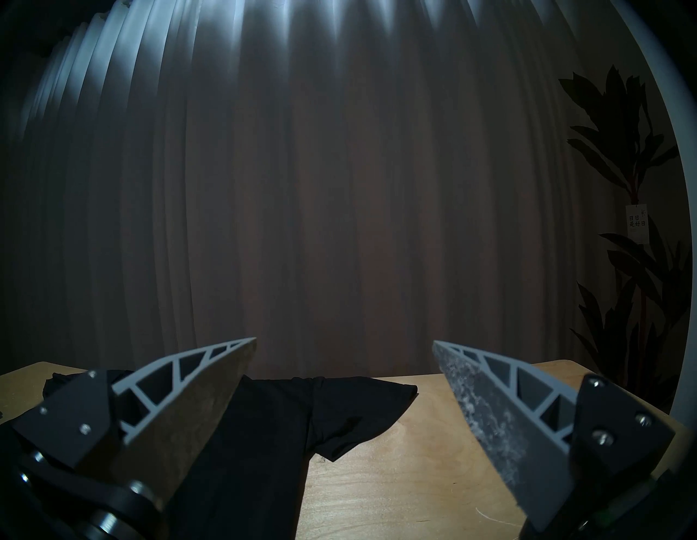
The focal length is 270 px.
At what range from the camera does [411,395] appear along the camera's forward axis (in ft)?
1.177

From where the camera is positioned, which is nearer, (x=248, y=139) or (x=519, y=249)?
(x=519, y=249)

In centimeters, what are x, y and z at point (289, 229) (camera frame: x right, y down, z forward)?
(-22.2, -15.5, 105.6)

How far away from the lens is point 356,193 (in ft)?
3.350

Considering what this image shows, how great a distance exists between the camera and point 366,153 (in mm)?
1005

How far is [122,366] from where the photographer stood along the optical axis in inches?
42.05

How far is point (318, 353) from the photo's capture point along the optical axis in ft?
3.504

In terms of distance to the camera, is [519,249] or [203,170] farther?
[203,170]

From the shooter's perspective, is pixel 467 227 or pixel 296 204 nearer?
pixel 467 227

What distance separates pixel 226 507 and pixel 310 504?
71 millimetres

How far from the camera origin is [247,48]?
40.47 inches

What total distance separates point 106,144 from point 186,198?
569 millimetres

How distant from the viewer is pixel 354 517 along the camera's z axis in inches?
7.18

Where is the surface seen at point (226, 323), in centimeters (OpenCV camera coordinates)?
(-48.3, 22.8, 106.2)

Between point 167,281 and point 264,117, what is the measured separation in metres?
0.791

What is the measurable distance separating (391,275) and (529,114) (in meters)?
0.845

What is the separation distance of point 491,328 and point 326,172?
873 mm

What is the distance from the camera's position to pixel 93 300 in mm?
1058

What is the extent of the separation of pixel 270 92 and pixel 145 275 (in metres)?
0.942

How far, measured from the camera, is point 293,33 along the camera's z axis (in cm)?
101.8

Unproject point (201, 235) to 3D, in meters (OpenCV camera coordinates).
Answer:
(-0.585, -0.133, 1.047)
